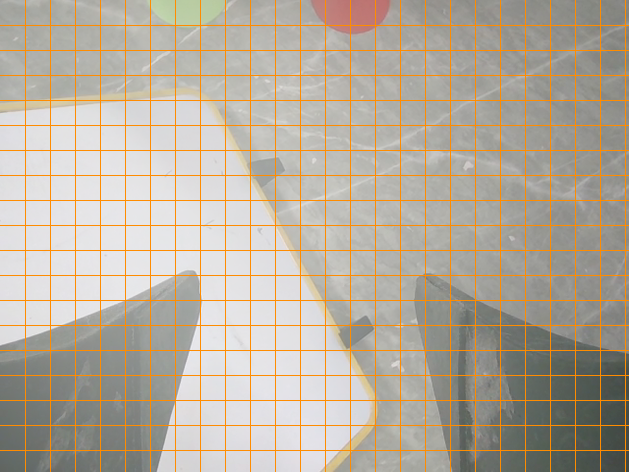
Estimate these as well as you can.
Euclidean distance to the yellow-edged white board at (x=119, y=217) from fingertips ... 16 cm
